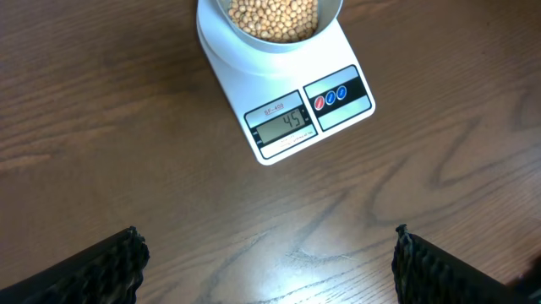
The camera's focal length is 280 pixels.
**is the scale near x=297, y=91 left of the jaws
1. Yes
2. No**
2.

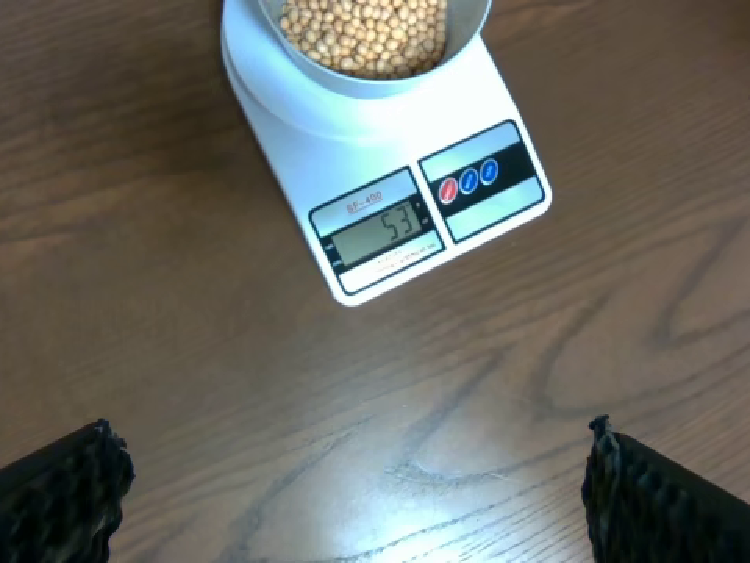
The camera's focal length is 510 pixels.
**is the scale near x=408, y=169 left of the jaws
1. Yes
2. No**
2.

